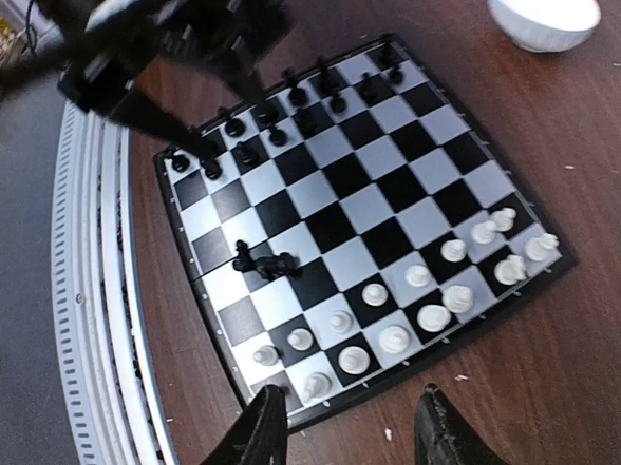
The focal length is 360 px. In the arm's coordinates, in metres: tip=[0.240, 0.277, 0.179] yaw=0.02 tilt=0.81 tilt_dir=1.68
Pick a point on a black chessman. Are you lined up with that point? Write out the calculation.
Black chessman: pixel (297, 95)
Spot straight below the gripper: (371, 370)
Gap right in the image: about -0.056 m
Gap up in the image: about 0.232 m
Image right, in the arm's axes = (cos(yaw), sin(yaw)) = (cos(0.02), sin(0.02)) = (1.000, 0.020)
Image up, in the arm's axes = (-sin(yaw), cos(yaw)) = (-0.020, 1.000)
Move = gap right * image right + gap up * image up = -0.056 * (1.000, 0.020) + 0.232 * (-0.020, 1.000) = (-0.061, 0.231) m
Goal = tip + move = (0.240, 0.277) + (-0.061, 0.231) = (0.179, 0.508) m
Distance to move = sqrt((-0.061)^2 + 0.231^2) = 0.239 m
Lined up (within 0.02 m)? 0.239 >= 0.02, so no
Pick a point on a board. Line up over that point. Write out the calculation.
Board: pixel (395, 175)
Spot straight below the gripper: (371, 370)
Gap right in the image: about 0.025 m
Gap up in the image: about 0.147 m
Image right, in the arm's axes = (cos(yaw), sin(yaw)) = (cos(0.02), sin(0.02)) = (1.000, 0.020)
Image up, in the arm's axes = (-sin(yaw), cos(yaw)) = (-0.020, 1.000)
Move = gap right * image right + gap up * image up = 0.025 * (1.000, 0.020) + 0.147 * (-0.020, 1.000) = (0.022, 0.147) m
Goal = tip + move = (0.240, 0.277) + (0.022, 0.147) = (0.262, 0.424) m
Distance to move = sqrt(0.022^2 + 0.147^2) = 0.149 m
Lined up to begin with (within 0.02 m)? 0.149 >= 0.02, so no
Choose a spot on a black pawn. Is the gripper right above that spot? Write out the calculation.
Black pawn: pixel (339, 105)
Spot straight below the gripper: (371, 370)
Gap right in the image: about -0.018 m
Gap up in the image: about 0.216 m
Image right, in the arm's axes = (cos(yaw), sin(yaw)) = (cos(0.02), sin(0.02)) = (1.000, 0.020)
Image up, in the arm's axes = (-sin(yaw), cos(yaw)) = (-0.020, 1.000)
Move = gap right * image right + gap up * image up = -0.018 * (1.000, 0.020) + 0.216 * (-0.020, 1.000) = (-0.022, 0.216) m
Goal = tip + move = (0.240, 0.277) + (-0.022, 0.216) = (0.218, 0.493) m
Distance to move = sqrt((-0.022)^2 + 0.216^2) = 0.217 m
Lined up (within 0.02 m)? 0.217 >= 0.02, so no
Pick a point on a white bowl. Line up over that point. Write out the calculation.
White bowl: pixel (539, 5)
Spot straight below the gripper: (371, 370)
Gap right in the image: about 0.216 m
Gap up in the image: about 0.353 m
Image right, in the arm's axes = (cos(yaw), sin(yaw)) = (cos(0.02), sin(0.02)) = (1.000, 0.020)
Image up, in the arm's axes = (-sin(yaw), cos(yaw)) = (-0.020, 1.000)
Move = gap right * image right + gap up * image up = 0.216 * (1.000, 0.020) + 0.353 * (-0.020, 1.000) = (0.209, 0.357) m
Goal = tip + move = (0.240, 0.277) + (0.209, 0.357) = (0.449, 0.634) m
Distance to move = sqrt(0.209^2 + 0.357^2) = 0.414 m
Lined up to begin with (within 0.02 m)? 0.414 >= 0.02, so no
